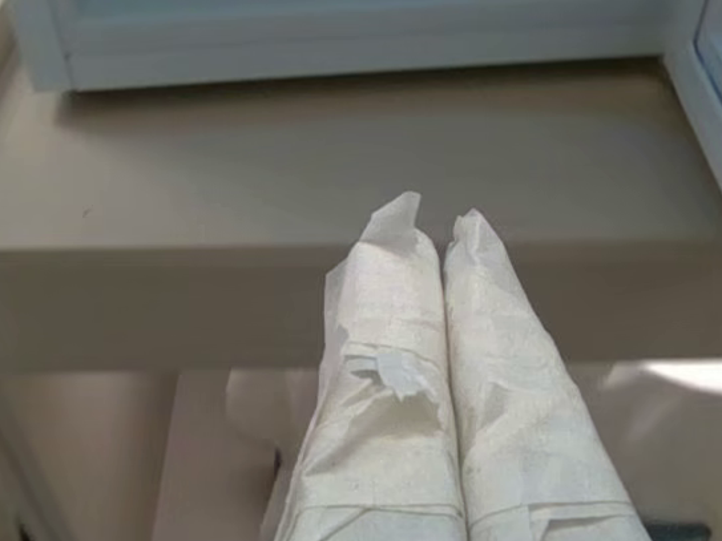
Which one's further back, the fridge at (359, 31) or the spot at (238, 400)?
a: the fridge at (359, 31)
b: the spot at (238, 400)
b
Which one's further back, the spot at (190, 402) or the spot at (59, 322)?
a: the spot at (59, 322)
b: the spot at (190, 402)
b
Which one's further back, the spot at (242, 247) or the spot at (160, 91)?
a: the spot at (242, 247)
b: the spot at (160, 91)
b
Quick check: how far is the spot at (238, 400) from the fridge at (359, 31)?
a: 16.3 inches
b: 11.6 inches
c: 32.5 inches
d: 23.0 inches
a
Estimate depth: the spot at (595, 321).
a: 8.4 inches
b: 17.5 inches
b
